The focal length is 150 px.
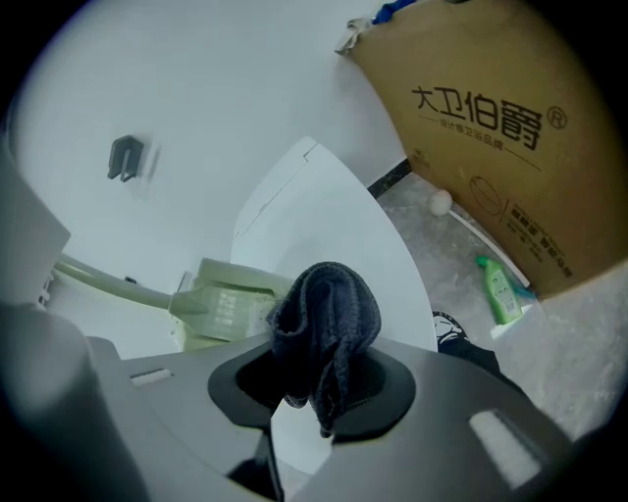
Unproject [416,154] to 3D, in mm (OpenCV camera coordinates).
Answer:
(440, -431, 480)

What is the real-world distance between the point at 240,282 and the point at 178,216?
78.7 centimetres

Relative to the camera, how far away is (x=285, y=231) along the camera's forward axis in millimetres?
257

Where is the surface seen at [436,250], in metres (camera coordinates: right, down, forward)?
(0.472, -0.019, 0.472)

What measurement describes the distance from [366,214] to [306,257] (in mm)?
94

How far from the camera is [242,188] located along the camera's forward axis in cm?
57.9

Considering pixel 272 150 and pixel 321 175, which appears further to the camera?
pixel 272 150

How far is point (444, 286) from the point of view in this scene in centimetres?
42.4

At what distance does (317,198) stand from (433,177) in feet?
2.062

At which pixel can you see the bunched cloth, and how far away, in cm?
(326,312), 8.6 cm

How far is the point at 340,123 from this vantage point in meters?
0.450

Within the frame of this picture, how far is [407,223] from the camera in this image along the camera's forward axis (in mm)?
582

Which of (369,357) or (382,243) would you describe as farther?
(382,243)

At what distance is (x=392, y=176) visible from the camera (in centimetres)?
64.5

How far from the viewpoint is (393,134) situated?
49.3 cm

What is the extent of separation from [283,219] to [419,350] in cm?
27.5

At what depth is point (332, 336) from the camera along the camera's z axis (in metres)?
0.075

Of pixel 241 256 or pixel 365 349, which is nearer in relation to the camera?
pixel 365 349
